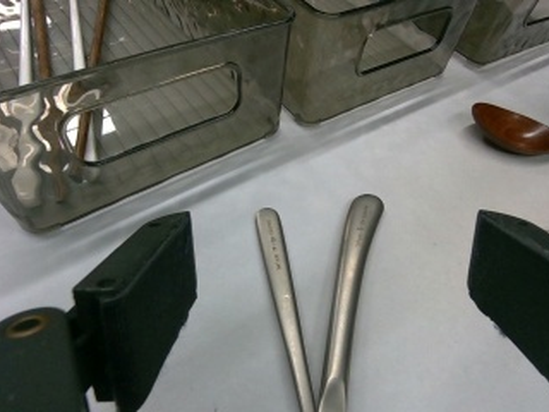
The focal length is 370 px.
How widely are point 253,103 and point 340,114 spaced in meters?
0.077

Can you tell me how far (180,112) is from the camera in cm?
24.3

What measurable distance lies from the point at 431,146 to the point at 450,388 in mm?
154

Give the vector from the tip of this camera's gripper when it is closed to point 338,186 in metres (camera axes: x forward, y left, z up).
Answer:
(0.108, -0.020, 0.019)

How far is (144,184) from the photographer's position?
0.661ft

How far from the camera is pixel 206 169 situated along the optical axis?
8.69 inches

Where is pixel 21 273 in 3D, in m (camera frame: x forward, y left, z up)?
(0.176, 0.114, -0.031)

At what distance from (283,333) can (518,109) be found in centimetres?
26.2

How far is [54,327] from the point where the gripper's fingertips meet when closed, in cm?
7.4

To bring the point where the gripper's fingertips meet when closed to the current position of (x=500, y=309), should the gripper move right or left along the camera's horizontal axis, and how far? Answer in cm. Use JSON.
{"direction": "right", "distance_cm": 3.4}

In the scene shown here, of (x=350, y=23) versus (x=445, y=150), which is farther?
(x=445, y=150)

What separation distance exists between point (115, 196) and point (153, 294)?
0.135 m

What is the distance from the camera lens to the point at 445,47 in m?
0.271

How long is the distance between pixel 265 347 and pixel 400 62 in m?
0.204

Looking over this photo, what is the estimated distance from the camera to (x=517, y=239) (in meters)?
0.075

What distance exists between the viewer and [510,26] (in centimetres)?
28.3

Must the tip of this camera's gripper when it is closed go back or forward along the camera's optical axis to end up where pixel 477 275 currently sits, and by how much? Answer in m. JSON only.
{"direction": "back", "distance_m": 0.024}

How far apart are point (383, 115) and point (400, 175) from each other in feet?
0.187

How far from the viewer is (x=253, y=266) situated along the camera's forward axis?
0.185m

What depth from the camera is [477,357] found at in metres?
0.164

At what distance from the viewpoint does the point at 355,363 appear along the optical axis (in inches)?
6.32

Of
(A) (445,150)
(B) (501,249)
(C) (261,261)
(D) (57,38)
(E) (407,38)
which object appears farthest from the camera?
(E) (407,38)

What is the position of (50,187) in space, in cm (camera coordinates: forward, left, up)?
(16.9, 9.7, 0.8)

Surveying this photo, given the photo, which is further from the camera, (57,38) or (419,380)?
(57,38)

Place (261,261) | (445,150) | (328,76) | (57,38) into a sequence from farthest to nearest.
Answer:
(57,38) > (445,150) > (328,76) > (261,261)

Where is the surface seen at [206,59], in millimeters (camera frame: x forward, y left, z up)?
(169, 30, 66)

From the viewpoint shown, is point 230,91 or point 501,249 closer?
point 501,249
